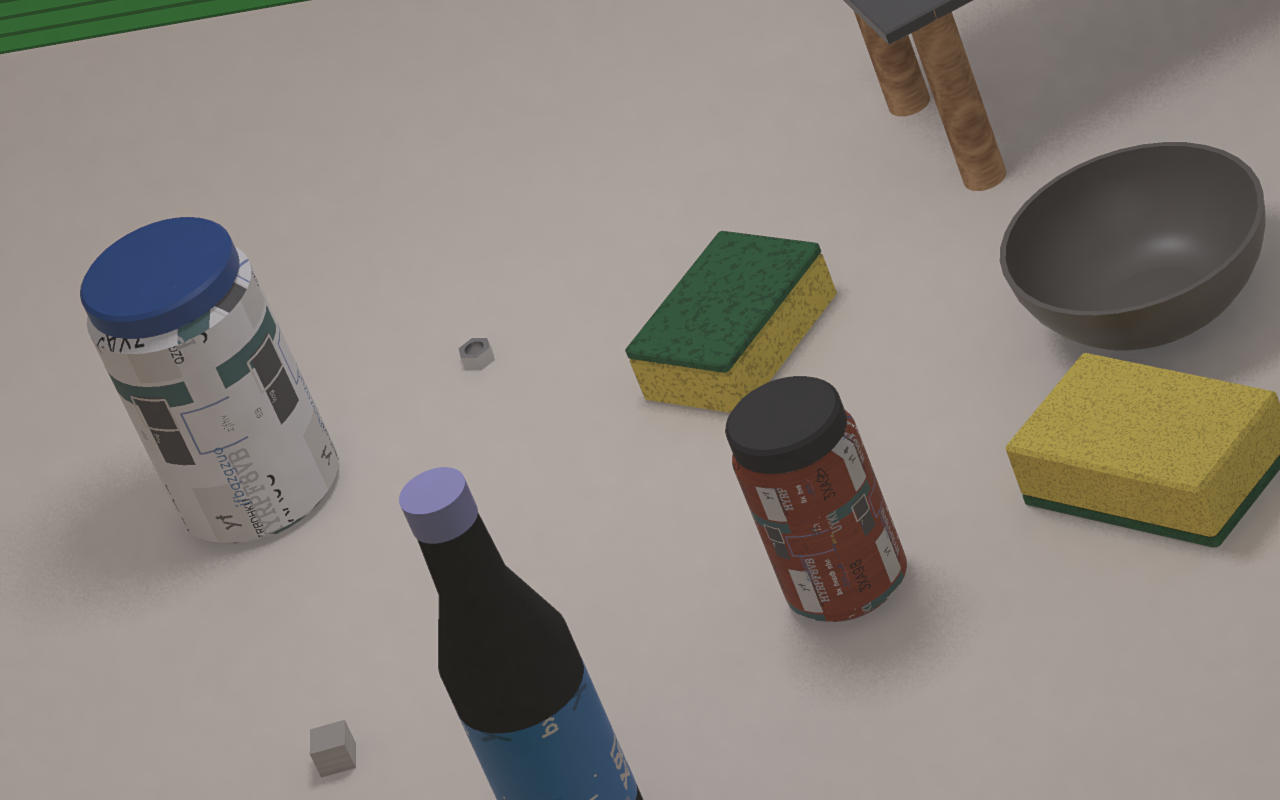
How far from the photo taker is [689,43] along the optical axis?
9.206ft

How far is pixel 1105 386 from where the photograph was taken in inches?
94.29

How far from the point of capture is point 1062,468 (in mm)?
2367

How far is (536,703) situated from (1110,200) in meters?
0.480

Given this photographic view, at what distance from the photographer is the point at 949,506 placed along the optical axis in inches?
95.40

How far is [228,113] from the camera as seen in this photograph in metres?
2.902

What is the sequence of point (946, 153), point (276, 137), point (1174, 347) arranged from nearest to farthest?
1. point (1174, 347)
2. point (946, 153)
3. point (276, 137)

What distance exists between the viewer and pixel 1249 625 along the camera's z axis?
7.514 ft

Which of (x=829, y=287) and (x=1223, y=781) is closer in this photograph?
(x=1223, y=781)

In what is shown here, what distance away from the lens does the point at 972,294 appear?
2547 millimetres

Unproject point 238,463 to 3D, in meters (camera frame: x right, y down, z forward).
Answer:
(-0.201, 0.032, 2.541)

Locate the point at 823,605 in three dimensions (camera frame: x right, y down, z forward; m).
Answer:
(0.086, 0.096, 2.370)

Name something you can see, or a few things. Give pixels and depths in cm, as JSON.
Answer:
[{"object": "sponge", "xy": [731, 320], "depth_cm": 253.5}, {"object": "bottle", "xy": [510, 660], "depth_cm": 219.4}]

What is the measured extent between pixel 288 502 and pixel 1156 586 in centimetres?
47.6

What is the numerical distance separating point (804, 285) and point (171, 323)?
0.320m

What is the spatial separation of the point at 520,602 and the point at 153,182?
29.18 inches

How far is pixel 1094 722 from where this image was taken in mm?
2273

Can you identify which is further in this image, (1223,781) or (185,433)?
(185,433)
